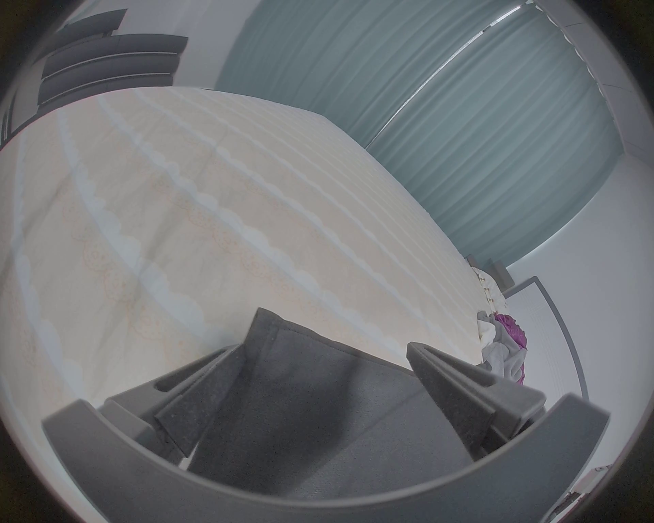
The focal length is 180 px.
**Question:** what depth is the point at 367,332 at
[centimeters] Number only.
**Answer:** 16.2

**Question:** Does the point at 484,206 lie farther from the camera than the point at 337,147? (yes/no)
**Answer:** yes

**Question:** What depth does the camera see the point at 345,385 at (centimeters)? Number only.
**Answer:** 11.3

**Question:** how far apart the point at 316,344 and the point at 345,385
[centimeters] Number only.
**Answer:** 3.8

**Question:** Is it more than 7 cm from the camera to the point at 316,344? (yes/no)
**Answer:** yes

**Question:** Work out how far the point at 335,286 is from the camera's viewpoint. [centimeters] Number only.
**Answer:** 17.1

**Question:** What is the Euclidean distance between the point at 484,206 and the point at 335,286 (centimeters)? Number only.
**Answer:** 159.0

